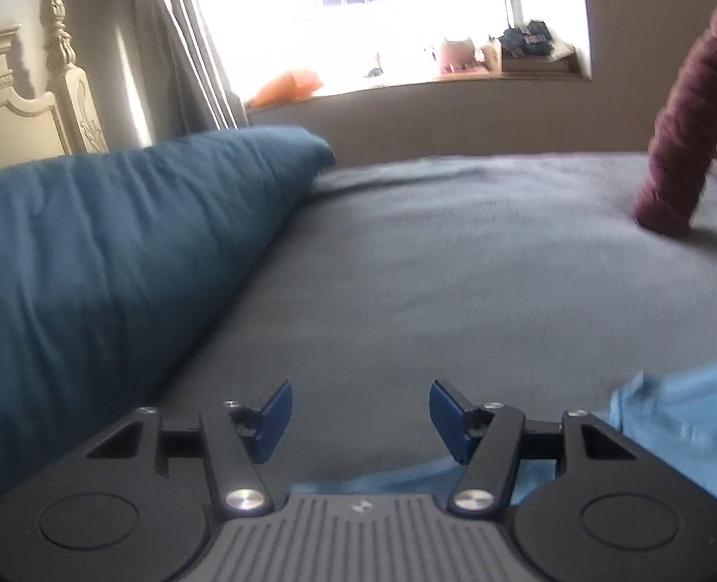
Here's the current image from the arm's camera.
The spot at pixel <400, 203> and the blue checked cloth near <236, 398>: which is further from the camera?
This image doesn't seem to have a blue checked cloth in it.
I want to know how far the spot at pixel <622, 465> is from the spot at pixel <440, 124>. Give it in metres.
~1.47 m
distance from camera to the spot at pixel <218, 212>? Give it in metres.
~0.47 m
